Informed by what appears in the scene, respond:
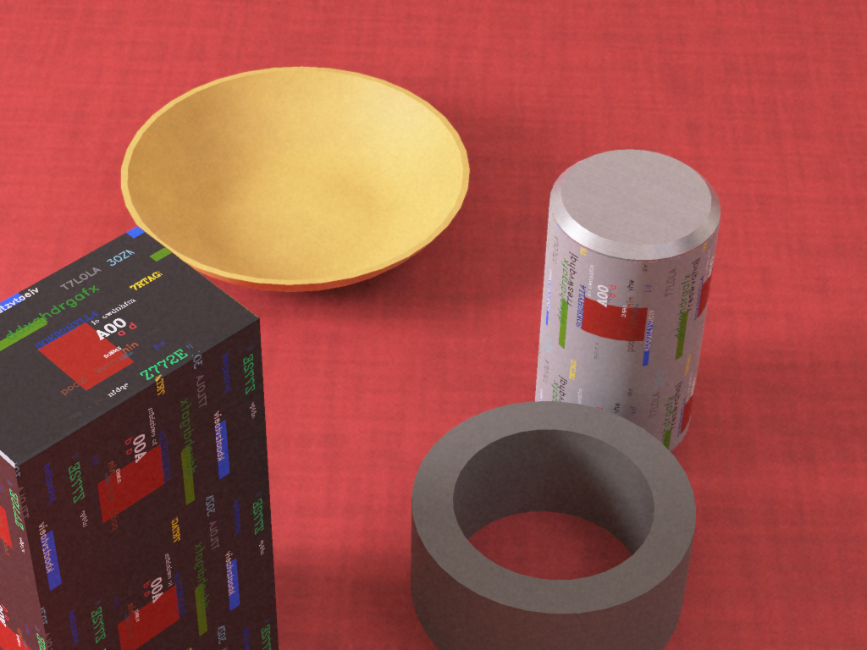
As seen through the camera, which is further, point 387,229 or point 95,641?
point 387,229

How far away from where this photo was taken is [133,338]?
63.1 centimetres

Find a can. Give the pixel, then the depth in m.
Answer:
(627, 288), 0.757 m

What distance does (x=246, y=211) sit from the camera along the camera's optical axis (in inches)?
37.08

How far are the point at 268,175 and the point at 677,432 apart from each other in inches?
9.98

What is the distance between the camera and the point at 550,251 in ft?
2.551

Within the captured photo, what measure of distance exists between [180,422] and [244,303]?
26.5 centimetres

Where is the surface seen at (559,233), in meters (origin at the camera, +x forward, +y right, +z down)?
(0.763, 0.048, -0.035)

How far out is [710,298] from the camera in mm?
909

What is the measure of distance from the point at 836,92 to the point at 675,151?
0.102m

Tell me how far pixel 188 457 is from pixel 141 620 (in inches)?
2.66

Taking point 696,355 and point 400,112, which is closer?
point 696,355

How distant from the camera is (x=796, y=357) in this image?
2.891 ft

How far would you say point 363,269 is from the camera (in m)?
0.870

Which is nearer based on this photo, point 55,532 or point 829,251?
point 55,532

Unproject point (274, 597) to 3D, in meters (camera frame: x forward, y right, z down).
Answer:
(0.736, -0.059, 0.101)

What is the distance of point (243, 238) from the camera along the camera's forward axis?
92.8 centimetres

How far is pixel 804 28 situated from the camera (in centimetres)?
106.8
